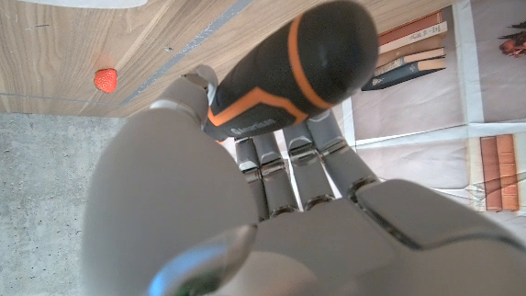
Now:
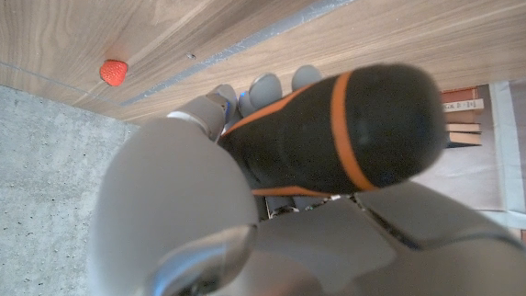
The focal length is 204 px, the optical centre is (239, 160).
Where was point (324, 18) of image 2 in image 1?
out of view
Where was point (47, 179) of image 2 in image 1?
[78, 185]
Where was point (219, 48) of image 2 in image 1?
[191, 36]
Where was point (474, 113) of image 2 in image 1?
[439, 38]
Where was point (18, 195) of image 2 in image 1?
[59, 203]
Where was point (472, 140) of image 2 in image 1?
[437, 64]
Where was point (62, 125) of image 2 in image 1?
[75, 135]
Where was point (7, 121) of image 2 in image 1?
[30, 144]
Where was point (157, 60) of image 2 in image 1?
[140, 60]
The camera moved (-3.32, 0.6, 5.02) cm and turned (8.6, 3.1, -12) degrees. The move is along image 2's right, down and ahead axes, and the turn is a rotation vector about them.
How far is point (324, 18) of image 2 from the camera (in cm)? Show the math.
In image 1: out of view, so can't triangulate
Estimated depth: about 23.6 cm
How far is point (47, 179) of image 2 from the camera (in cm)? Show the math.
In image 1: (78, 185)
Lens distortion: small
With the camera's turn undone = (78, 185) rotated by (-8.6, -3.1, 12) degrees = (51, 181)
Parallax in x = 51 - 47 = 4 px, too small to triangulate
Estimated depth: about 68.1 cm
